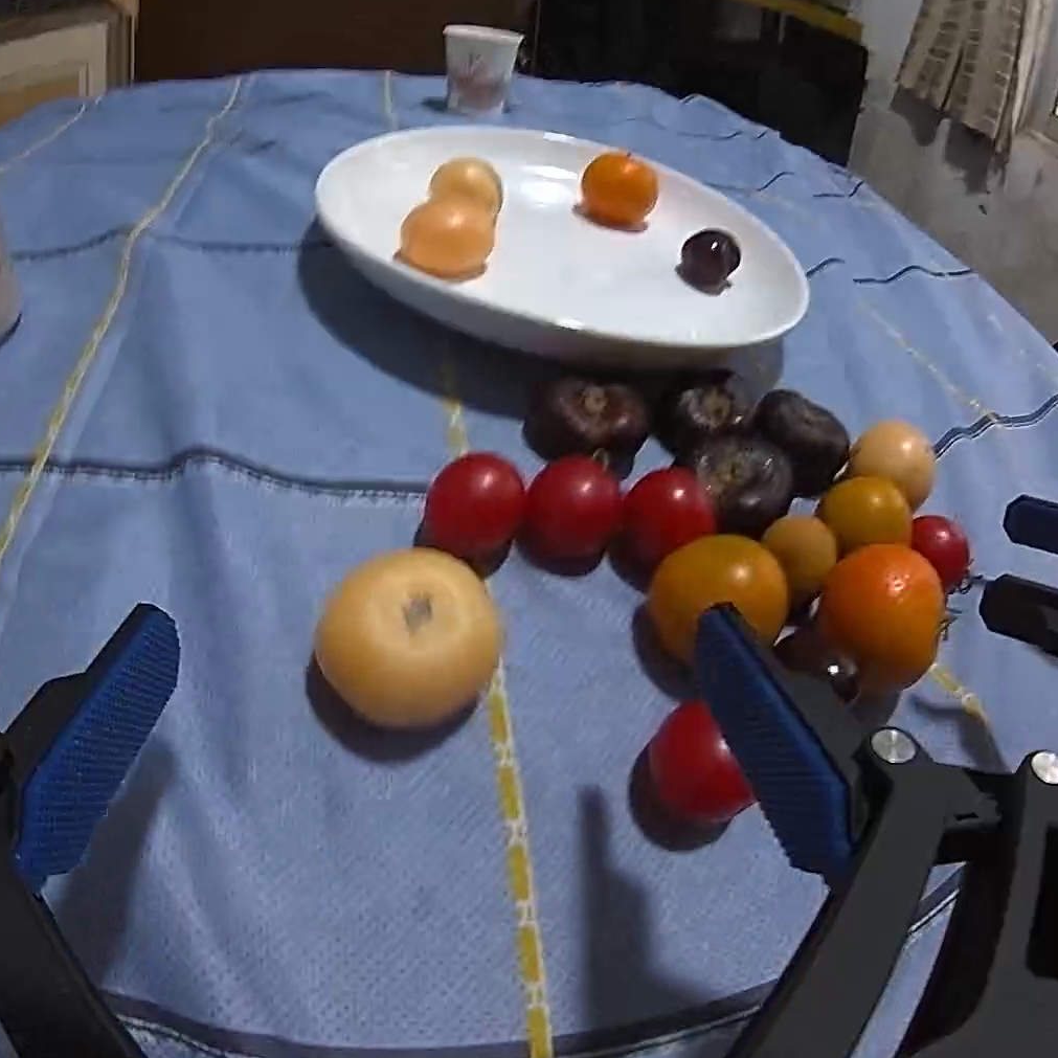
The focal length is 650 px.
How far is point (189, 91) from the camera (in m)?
0.573
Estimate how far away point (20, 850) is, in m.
0.050
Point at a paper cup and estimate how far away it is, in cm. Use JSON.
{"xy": [480, 59], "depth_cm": 50.8}
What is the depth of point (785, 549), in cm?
17.4
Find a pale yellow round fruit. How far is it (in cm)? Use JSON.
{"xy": [410, 630], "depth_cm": 13.7}
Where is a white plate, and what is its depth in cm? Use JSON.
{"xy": [573, 290], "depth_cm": 30.0}
